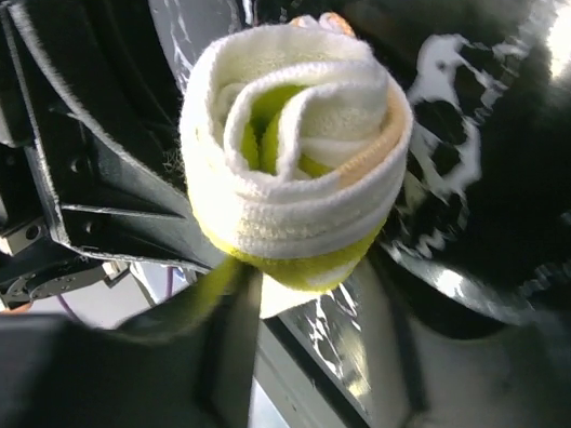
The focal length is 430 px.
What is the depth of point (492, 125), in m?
0.096
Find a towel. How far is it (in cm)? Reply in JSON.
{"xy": [296, 122], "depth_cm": 9.3}
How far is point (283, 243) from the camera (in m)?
0.098
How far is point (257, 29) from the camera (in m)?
0.102
